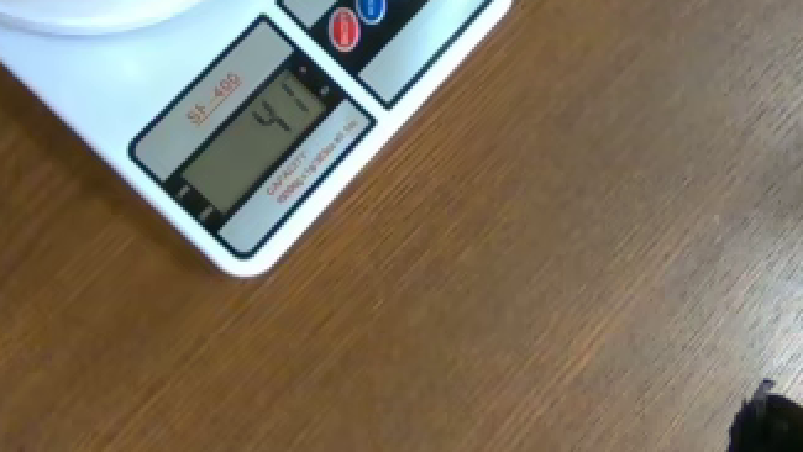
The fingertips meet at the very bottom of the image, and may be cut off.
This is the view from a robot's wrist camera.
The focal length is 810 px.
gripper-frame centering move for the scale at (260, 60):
38 mm left and 24 mm down
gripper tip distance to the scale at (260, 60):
201 mm
